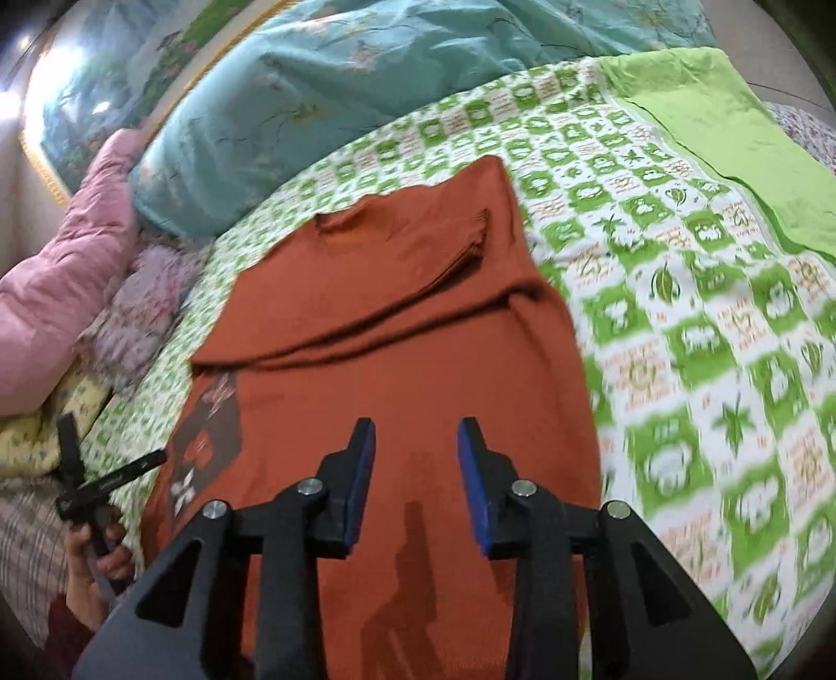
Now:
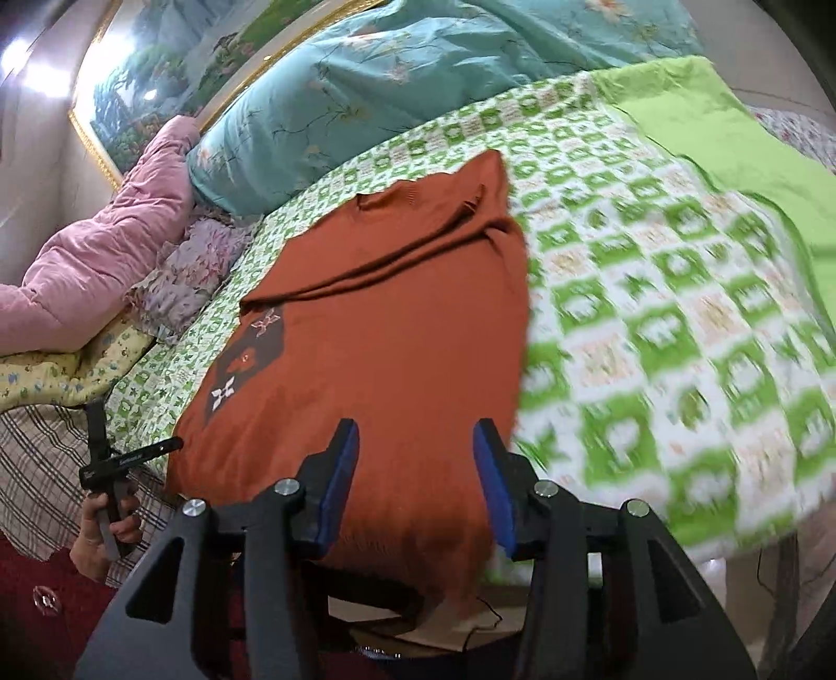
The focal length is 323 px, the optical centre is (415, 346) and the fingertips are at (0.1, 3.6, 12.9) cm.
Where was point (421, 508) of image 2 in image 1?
out of view
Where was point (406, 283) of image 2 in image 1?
[391, 366]
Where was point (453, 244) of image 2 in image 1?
[458, 315]
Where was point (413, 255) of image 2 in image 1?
[398, 324]
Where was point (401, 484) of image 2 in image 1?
out of view
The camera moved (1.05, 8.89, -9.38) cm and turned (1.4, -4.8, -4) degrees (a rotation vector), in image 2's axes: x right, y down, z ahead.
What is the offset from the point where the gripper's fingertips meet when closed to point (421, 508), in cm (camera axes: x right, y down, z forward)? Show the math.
Match in image 1: out of view, so can't triangulate
Estimated depth ≈ 15.9 cm
Right of the camera ≈ 0.4 cm
Down from the camera ≈ 8.7 cm
Offset = (right, down, depth) − fingertips = (0.4, 8.7, 15.9) − (0.1, 3.6, 12.9) = (0.3, 5.1, 3.0) cm
Between the fingers? no
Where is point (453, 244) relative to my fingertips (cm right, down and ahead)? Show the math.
Match in image 1: (458, 315)
Lens distortion: small
Without the rotation = (458, 315) rotated by (-1.4, 4.8, 4) degrees = (488, 327)
Disparity in y = 327 − 244 = 83 px
Pixels from centre = 327 − 346 = -19 px
Depth = (focal length × move down − pixels from centre × move ahead) / disparity = (323 × 8.89 − (-19) × (-9.38)) / 83 = (2871.47 − 178.22) / 83 = 2693.25 / 83 = 32.4 cm
Right of the camera ≈ 4.0 cm
Down from the camera ≈ -10.6 cm
Offset = (right, down, depth) − fingertips = (4.0, -10.6, 32.4) − (0.1, 3.6, 12.9) = (3.9, -14.2, 19.5) cm
Between the fingers? no
